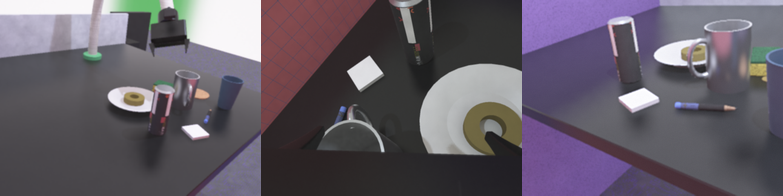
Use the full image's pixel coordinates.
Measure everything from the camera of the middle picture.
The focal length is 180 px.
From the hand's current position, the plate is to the right.
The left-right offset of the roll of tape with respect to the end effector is 13.4 cm to the right.
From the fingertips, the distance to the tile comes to 25.3 cm.
